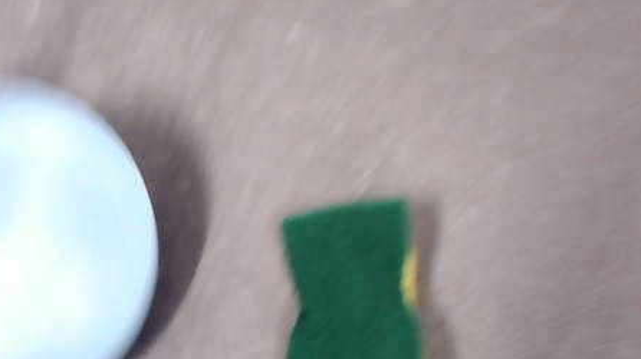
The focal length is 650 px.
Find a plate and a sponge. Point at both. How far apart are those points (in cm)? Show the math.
Plate: at (6, 252), depth: about 43.3 cm
Sponge: at (357, 303), depth: about 31.5 cm
Offset in the image plane: about 21.6 cm
Depth offset = 43.3 - 31.5 = 11.8 cm
Total distance = sqrt(offset in the image plane^2 + depth offset^2) = sqrt(21.6^2 + 11.8^2) = 24.6 cm
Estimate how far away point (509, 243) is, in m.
0.327
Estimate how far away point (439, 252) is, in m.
0.339
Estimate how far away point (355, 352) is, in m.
0.306
